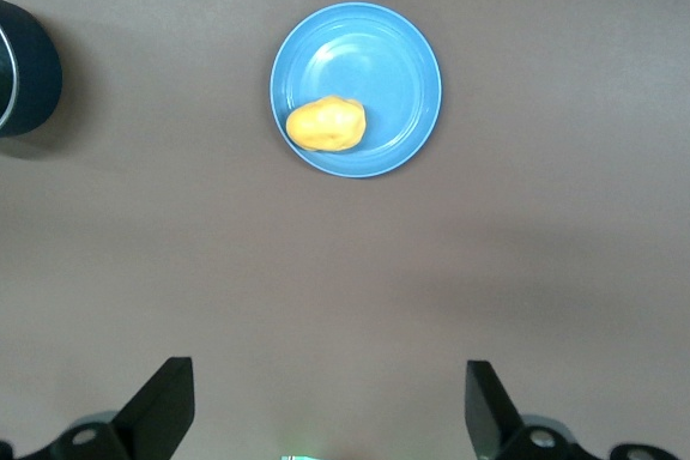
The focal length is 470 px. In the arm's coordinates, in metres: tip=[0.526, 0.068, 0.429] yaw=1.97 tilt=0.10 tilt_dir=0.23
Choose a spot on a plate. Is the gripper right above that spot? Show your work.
Plate: at (381, 64)
Spot straight below the gripper: (358, 179)
Gap right in the picture ≈ 0.030 m
Gap up in the picture ≈ 0.136 m
Picture right, in the arm's axes = (cos(yaw), sin(yaw)) = (cos(1.97), sin(1.97)) = (-0.389, 0.921)
Picture up, in the arm's axes = (-sin(yaw), cos(yaw)) = (-0.921, -0.389)
Move = gap right · picture right + gap up · picture up = 0.030 · (-0.389, 0.921) + 0.136 · (-0.921, -0.389) = (-0.137, -0.025) m
Target = tip + move = (0.526, 0.068) + (-0.137, -0.025) = (0.389, 0.043) m
Length of the move = √((-0.137)² + (-0.025)²) = 0.139 m
Lined up (within 0.02 m)? 0.139 ≥ 0.02, so no
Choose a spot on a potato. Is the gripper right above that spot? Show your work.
Potato: at (326, 122)
Spot straight below the gripper: (358, 179)
Gap right in the picture ≈ -0.033 m
Gap up in the picture ≈ 0.070 m
Picture right, in the arm's axes = (cos(yaw), sin(yaw)) = (cos(1.97), sin(1.97)) = (-0.389, 0.921)
Picture up, in the arm's axes = (-sin(yaw), cos(yaw)) = (-0.921, -0.389)
Move = gap right · picture right + gap up · picture up = -0.033 · (-0.389, 0.921) + 0.070 · (-0.921, -0.389) = (-0.052, -0.058) m
Target = tip + move = (0.526, 0.068) + (-0.052, -0.058) = (0.474, 0.010) m
Length of the move = √((-0.052)² + (-0.058)²) = 0.078 m
Lined up (within 0.02 m)? 0.078 ≥ 0.02, so no
